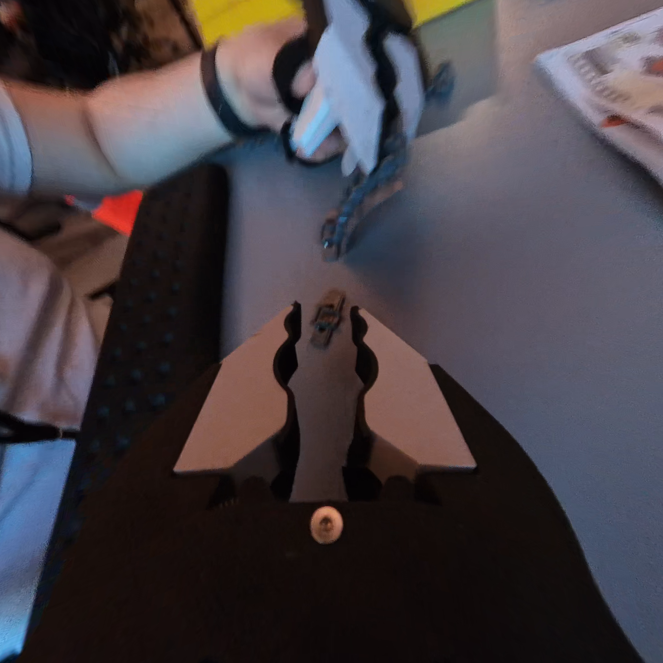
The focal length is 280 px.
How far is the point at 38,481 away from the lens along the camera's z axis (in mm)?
209

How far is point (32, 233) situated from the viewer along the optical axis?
1919 millimetres

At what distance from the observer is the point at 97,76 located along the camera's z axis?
2296 millimetres

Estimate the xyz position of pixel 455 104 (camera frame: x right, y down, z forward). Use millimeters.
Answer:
(102, -186, 227)

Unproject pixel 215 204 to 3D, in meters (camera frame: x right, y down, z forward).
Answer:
(-0.103, -0.113, 0.248)

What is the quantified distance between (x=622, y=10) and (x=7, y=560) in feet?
2.008

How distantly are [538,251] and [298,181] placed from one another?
194mm

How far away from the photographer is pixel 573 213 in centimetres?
16.2

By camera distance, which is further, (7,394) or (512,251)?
(7,394)

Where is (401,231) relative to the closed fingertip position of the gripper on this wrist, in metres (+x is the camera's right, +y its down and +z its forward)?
(0.050, -0.057, 0.041)

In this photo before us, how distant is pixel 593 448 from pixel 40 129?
0.483 m

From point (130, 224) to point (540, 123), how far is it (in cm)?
130.1

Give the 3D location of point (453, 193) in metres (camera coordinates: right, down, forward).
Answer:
(0.085, -0.096, 0.193)

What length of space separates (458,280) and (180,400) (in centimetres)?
15.7

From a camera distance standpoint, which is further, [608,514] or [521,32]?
[521,32]

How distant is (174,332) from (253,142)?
0.225 metres

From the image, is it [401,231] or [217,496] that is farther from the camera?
[401,231]

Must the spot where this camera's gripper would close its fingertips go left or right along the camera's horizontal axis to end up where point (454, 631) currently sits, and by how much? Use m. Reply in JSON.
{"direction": "right", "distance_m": 0.019}

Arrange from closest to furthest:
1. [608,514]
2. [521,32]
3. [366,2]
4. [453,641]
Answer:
1. [453,641]
2. [608,514]
3. [366,2]
4. [521,32]

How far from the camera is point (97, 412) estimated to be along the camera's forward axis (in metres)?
0.182

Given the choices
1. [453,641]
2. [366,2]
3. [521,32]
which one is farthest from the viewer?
[521,32]

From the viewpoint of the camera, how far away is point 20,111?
0.257m

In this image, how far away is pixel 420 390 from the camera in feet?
0.274

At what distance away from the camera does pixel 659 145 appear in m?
0.148

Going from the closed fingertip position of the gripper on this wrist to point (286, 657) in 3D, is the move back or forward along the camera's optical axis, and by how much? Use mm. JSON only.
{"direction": "back", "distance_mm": 116}

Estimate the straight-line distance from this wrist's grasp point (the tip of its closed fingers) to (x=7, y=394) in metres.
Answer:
0.250

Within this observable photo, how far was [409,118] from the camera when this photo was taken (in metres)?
0.139
